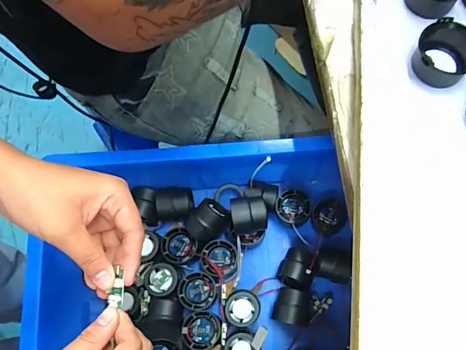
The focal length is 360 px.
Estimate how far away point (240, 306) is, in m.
0.498
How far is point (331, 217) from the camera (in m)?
0.535
